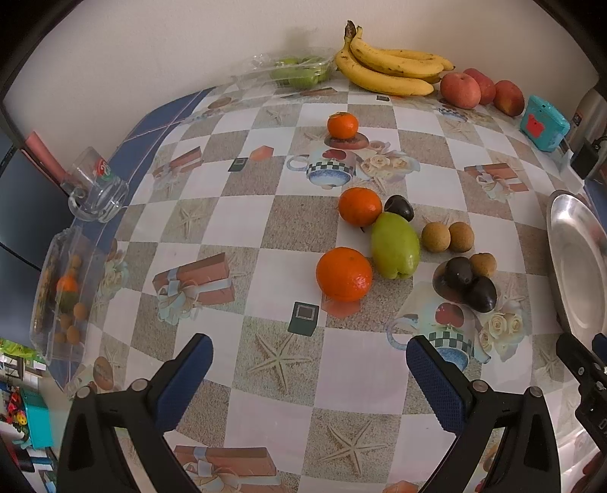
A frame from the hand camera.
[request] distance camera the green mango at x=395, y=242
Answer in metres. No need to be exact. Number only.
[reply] 0.16
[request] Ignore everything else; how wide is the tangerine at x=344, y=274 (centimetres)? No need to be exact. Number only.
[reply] 4
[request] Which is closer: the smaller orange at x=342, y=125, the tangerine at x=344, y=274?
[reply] tangerine
